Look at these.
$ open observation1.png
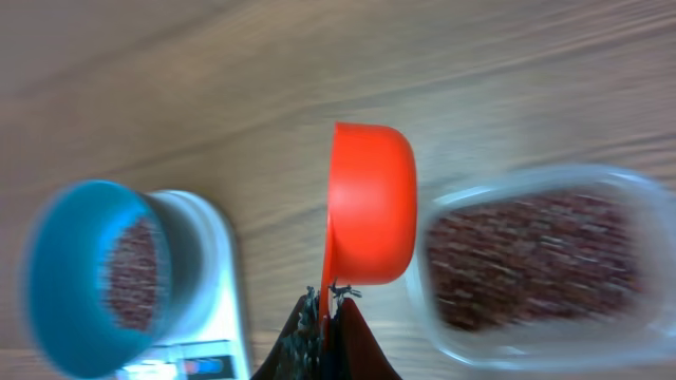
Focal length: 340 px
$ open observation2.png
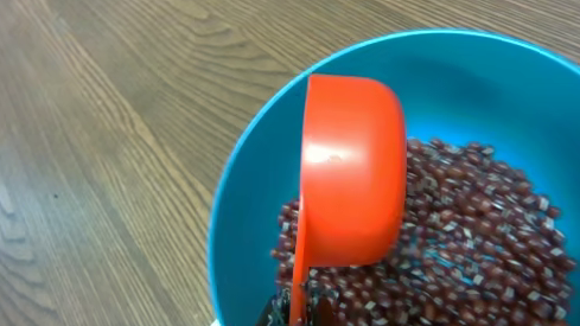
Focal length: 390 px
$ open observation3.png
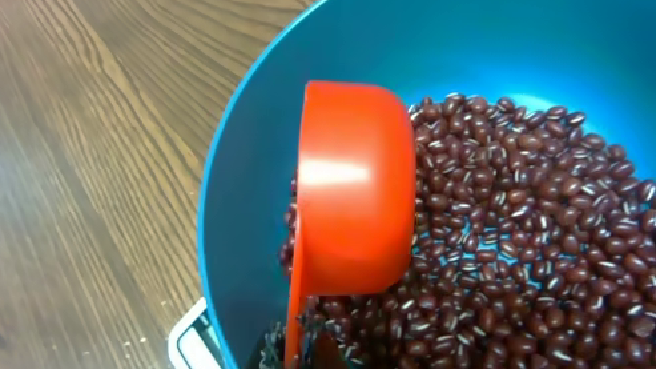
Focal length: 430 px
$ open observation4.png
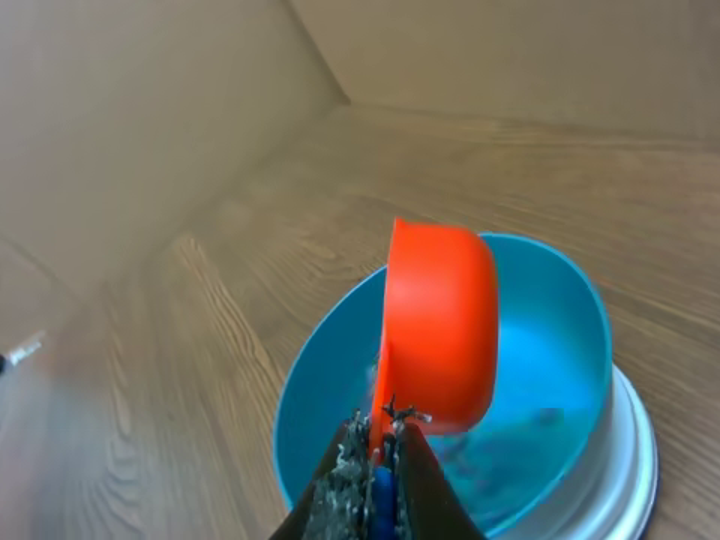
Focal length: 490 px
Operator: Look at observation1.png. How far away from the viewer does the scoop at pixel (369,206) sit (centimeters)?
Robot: The depth is 10.5 cm.
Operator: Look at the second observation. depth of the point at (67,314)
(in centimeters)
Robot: Around 32.2 cm.
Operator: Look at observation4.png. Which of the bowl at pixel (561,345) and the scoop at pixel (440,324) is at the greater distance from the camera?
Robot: The bowl, I'd say.
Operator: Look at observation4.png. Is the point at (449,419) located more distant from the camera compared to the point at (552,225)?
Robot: No.
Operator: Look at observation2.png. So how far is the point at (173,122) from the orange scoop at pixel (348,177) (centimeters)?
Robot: roughly 28.8 cm
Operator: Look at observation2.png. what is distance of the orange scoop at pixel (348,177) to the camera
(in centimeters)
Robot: The orange scoop at pixel (348,177) sits about 10.1 cm away.
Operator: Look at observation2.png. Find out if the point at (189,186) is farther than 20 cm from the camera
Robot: Yes.
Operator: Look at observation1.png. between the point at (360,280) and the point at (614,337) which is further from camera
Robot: The point at (614,337), it's more distant.
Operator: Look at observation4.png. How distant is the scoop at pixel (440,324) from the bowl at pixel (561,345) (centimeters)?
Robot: It comes to 15.9 cm.
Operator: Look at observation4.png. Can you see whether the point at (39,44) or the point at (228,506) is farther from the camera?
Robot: The point at (39,44), it's more distant.
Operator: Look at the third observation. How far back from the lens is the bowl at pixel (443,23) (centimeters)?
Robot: About 16.5 cm from the camera.
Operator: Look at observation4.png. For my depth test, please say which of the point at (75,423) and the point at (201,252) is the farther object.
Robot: The point at (201,252), it's more distant.
